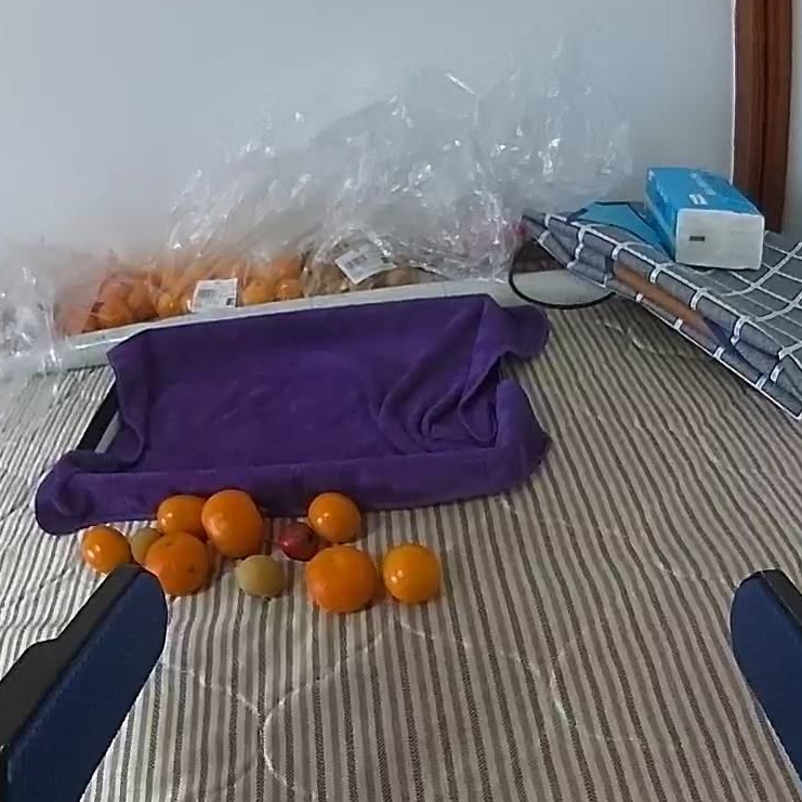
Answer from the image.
Q: Toward the orange near (342,574), how far does the purple cloth near (379,403) need to go in each camera direction: left/right, up/down, forward/back? [cm] No need to be exact. Count right and down and forward as positive.
A: [-1, 9, -15]
Q: Is the orange near (342,574) narrower than a width of 2 cm? Write 1 for yes and 0 for no.
A: 0
